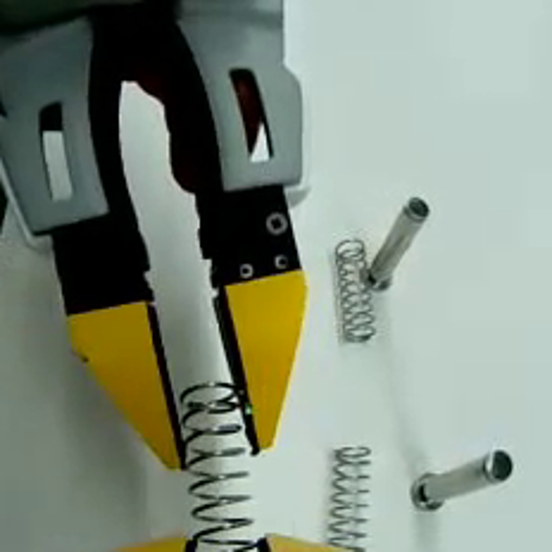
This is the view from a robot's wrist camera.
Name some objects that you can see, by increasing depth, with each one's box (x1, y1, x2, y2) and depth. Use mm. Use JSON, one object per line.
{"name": "metal pin", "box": [412, 450, 514, 512], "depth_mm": 185}
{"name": "metal pin", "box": [366, 197, 431, 293], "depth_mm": 205}

